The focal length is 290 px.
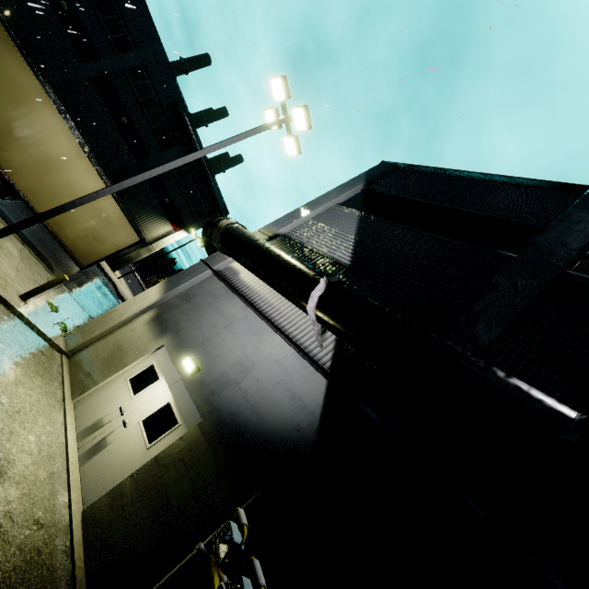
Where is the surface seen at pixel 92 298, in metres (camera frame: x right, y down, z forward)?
(-11.81, 0.24, 17.22)

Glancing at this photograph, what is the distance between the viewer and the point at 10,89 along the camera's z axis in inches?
364

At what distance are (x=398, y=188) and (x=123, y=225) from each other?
1176cm

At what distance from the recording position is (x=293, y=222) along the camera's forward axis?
11.7m

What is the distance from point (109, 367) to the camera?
8055 mm

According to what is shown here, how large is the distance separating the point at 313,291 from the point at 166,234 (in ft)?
107

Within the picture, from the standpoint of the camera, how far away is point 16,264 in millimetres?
9281

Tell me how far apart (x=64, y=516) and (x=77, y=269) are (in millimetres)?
17378

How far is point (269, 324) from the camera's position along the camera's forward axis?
770cm

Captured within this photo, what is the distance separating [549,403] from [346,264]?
20.4 feet

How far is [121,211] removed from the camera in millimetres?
12352

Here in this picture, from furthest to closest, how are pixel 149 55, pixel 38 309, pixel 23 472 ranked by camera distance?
pixel 149 55 > pixel 38 309 > pixel 23 472

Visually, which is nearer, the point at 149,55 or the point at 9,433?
the point at 9,433

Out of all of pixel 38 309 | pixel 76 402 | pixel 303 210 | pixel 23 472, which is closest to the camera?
pixel 23 472

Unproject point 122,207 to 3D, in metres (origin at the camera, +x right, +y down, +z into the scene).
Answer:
(-7.18, -3.64, 12.33)

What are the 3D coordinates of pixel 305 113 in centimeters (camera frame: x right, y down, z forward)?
(34, -581, 946)

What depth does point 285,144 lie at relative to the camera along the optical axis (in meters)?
11.1

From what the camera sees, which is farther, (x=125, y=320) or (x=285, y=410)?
(x=125, y=320)

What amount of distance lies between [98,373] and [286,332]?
5281mm

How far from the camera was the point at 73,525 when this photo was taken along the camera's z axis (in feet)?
16.3

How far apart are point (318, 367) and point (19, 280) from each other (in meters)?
9.33

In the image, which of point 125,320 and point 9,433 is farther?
point 125,320

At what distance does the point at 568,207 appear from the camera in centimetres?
878
